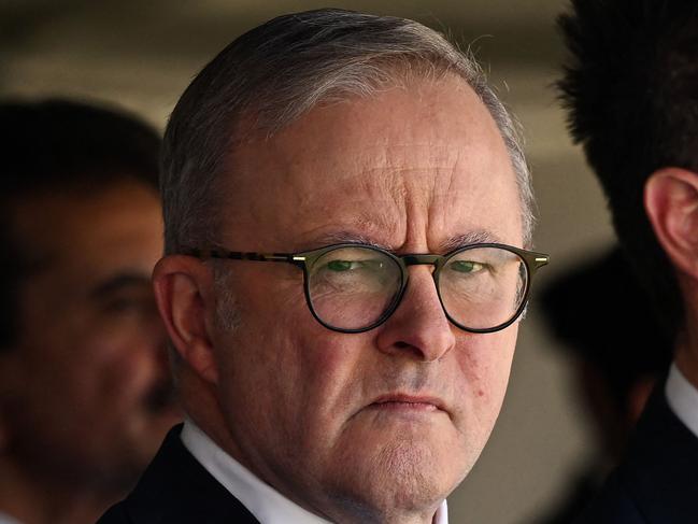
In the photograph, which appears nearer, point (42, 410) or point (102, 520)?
point (102, 520)

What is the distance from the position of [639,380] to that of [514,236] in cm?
306

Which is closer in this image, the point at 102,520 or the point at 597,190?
the point at 102,520

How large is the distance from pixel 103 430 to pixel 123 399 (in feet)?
0.26

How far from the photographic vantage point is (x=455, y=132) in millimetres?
4145

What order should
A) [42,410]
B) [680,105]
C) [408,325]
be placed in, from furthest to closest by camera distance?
[42,410]
[680,105]
[408,325]

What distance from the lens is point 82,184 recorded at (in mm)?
6227

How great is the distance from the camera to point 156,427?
620 cm

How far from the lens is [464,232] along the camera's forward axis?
157 inches

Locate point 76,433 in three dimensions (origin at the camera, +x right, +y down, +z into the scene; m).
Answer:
(-0.56, 0.35, 5.98)

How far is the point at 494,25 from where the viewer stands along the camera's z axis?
7934 mm

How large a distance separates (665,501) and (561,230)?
3.86 m

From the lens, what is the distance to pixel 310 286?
3.90 metres

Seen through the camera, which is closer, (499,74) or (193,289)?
(193,289)

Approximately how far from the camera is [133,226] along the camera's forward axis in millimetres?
6152

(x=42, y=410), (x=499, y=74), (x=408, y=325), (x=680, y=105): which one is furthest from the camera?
(x=499, y=74)

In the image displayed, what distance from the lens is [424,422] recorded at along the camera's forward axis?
12.7 feet

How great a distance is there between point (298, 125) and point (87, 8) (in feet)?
10.9

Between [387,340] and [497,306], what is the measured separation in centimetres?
29

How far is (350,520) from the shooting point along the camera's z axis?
395 centimetres

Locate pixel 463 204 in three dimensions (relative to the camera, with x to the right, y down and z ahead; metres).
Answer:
(0.16, -0.08, 4.03)

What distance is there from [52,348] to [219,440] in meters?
1.94

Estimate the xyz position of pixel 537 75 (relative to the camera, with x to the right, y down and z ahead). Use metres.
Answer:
(0.52, -0.52, 8.07)
